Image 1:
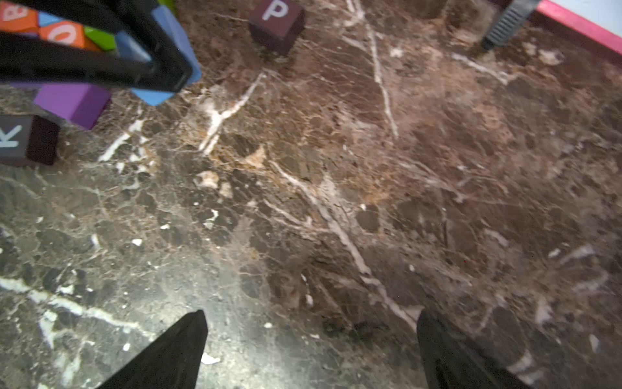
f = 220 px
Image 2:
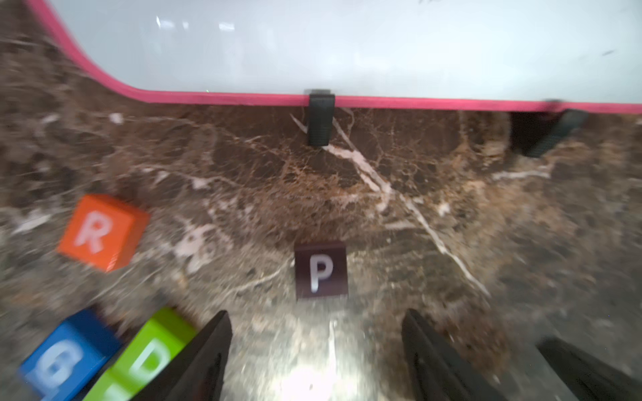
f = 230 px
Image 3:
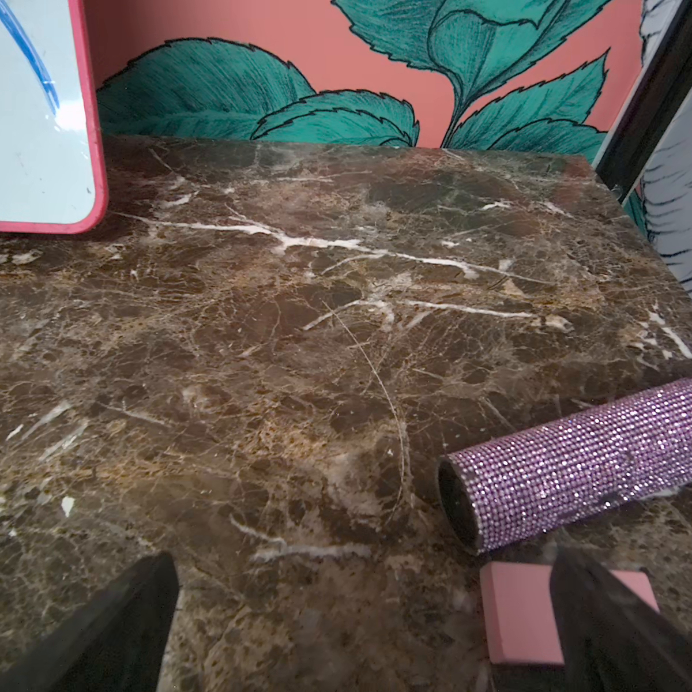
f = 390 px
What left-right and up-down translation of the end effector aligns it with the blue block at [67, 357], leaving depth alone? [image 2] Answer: left by 12.8 cm, then down by 3.4 cm
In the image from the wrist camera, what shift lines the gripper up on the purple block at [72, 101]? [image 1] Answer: left by 15.9 cm, then up by 7.8 cm
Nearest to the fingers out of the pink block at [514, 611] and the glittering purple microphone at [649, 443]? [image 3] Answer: the pink block
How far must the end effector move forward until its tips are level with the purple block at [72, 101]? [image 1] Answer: approximately 9.4 cm
